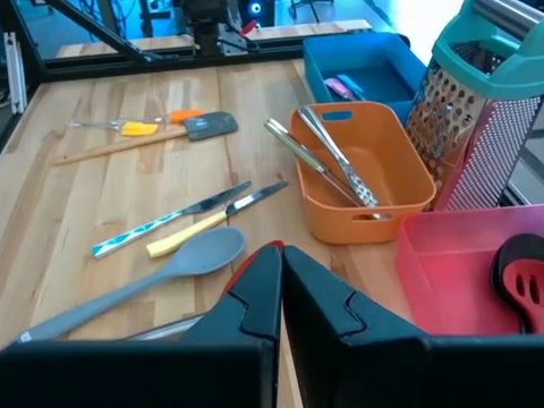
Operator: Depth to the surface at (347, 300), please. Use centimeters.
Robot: Around 7.3 cm
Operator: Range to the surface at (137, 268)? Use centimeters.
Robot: Around 43.1 cm
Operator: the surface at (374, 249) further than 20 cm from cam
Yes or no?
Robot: Yes
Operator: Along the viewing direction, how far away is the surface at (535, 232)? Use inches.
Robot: Around 17.0 in
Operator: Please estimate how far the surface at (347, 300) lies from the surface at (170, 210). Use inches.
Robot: Around 17.7 in
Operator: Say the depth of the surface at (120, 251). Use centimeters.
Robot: Around 44.8 cm
